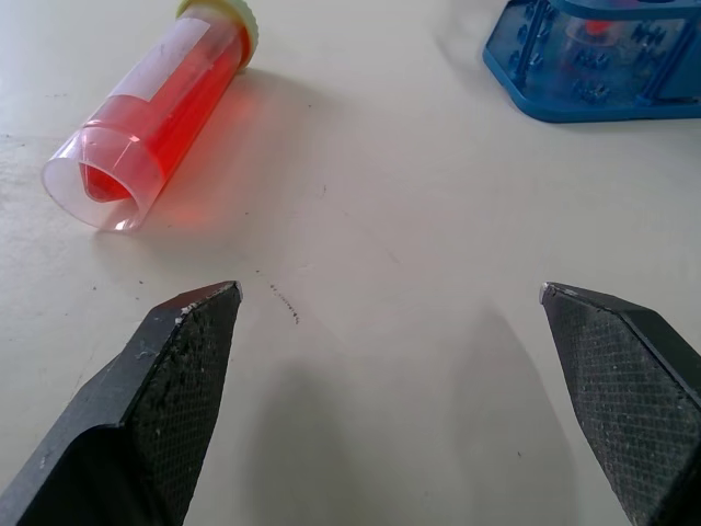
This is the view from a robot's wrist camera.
**How far away from the viewer does the red tube @ (164, 111) sit? Answer in cm. Use a full sentence.**
The camera sees the red tube @ (164, 111) at a depth of 14.1cm.

**When you look at this photo, can you tell me which of the two, the spot at (170, 467) or the spot at (454, 476), is positioned farther away from the camera that took it? Use a full sentence.**
In this photo, of the spot at (170, 467) and the spot at (454, 476), the more distant one is the spot at (454, 476).

**Please tell me the depth of the spot at (324, 375) as seen from the camera. Answer in cm. Use a full sentence.**
The z-distance from the camera to the spot at (324, 375) is 10.6cm.

**Find the distance between the spot at (546, 479) and the camera. Answer in cm. Use a full sentence.**
The camera's distance to the spot at (546, 479) comes out to 9.2cm.

**At what distance from the camera does the spot at (264, 437) appear? Answer in cm. Use a full sentence.**
Looking through the camera, the spot at (264, 437) is about 9.6cm away.

